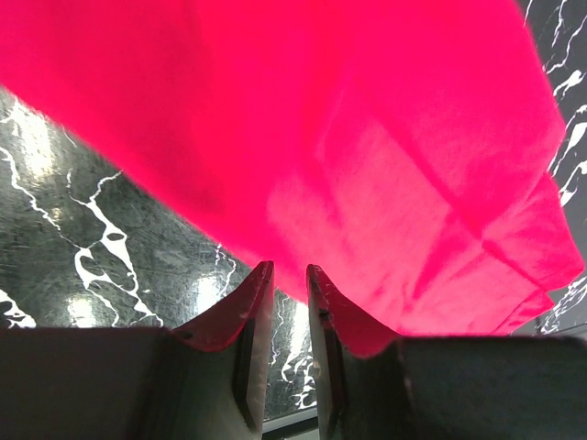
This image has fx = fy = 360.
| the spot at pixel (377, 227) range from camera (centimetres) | 21.9 |
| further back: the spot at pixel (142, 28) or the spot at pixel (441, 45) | spot at pixel (441, 45) |
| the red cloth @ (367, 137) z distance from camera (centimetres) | 18.0 |
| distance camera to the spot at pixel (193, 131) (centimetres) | 14.3 |
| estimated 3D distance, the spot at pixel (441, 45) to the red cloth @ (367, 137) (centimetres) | 5.3 |
